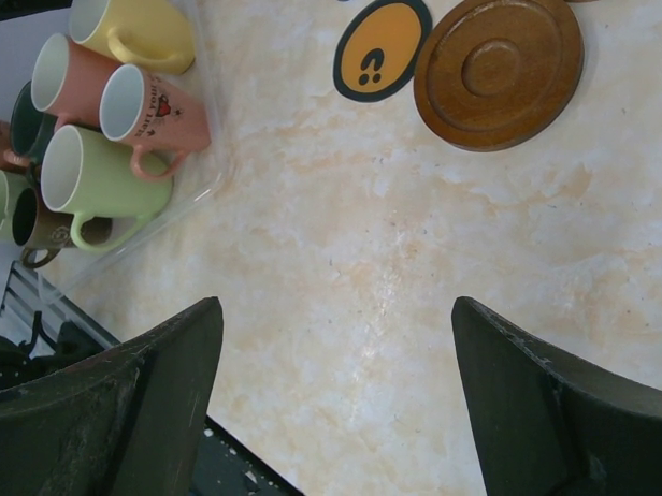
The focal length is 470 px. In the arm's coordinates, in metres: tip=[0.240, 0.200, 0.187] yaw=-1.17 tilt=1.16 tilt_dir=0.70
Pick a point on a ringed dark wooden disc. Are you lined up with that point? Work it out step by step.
Ringed dark wooden disc: at (499, 66)
Where the gripper would land if it went straight down: (499, 320)
Error right in the picture ≈ 0.014 m
Error up in the picture ≈ 0.164 m
Picture right, in the arm's axes = (cos(yaw), sin(yaw)) = (cos(-1.17), sin(-1.17)) = (0.390, -0.921)
Picture up, in the arm's axes = (-sin(yaw), cos(yaw)) = (0.921, 0.390)
Move = error right × picture right + error up × picture up = 0.014 × (0.390, -0.921) + 0.164 × (0.921, 0.390) = (0.157, 0.051) m
New position = tip + move = (0.240, 0.200) + (0.157, 0.051) = (0.397, 0.251) m
Length of the move = √(0.157² + 0.051²) = 0.165 m
Lined up (within 0.02 m)? 0.165 ≥ 0.02, so no
